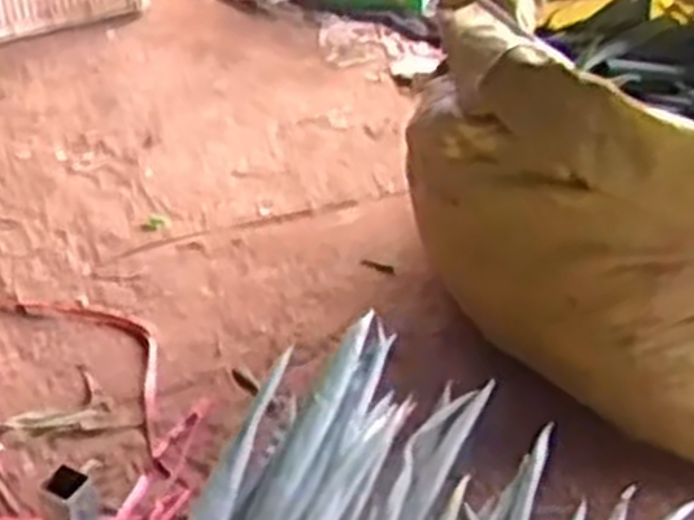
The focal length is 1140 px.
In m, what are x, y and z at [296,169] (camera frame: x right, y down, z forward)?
(-0.086, -0.154, 1.936)

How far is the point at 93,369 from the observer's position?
1.50 metres

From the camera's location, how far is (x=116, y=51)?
2351 millimetres

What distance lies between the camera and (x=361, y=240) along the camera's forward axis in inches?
67.61

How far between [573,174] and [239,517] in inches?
22.19

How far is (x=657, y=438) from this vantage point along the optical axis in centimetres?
129.5

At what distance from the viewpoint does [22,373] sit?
148.6 centimetres

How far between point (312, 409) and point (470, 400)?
0.21m

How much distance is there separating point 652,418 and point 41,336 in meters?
0.81

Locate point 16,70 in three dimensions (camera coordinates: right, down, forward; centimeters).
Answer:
(-66.5, -38.1, 226.4)

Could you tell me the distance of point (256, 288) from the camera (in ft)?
5.37

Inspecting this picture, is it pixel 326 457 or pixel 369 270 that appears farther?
pixel 369 270

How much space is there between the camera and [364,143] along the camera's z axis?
6.678ft

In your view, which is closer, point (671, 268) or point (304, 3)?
point (671, 268)

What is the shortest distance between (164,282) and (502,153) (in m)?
0.63

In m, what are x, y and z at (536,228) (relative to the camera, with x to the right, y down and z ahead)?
(0.206, -0.035, 1.253)

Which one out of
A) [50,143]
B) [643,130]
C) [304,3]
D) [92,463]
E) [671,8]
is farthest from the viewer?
[304,3]

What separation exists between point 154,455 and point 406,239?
0.51 metres

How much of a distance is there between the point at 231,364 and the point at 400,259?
0.32m

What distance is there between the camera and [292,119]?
210.3 centimetres

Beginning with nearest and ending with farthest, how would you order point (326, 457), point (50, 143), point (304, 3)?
point (326, 457)
point (50, 143)
point (304, 3)

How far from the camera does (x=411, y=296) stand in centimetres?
160.1

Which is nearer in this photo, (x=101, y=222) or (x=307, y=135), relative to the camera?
(x=101, y=222)
